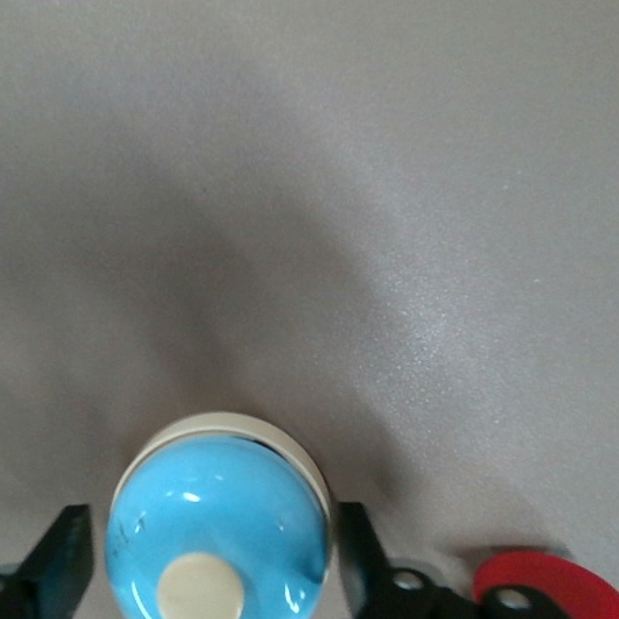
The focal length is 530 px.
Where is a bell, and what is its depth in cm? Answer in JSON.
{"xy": [218, 525], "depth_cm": 12.1}
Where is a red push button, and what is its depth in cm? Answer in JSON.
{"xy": [584, 596], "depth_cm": 13.2}
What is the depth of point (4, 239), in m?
0.149
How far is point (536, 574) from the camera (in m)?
0.140
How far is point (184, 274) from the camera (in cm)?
14.8
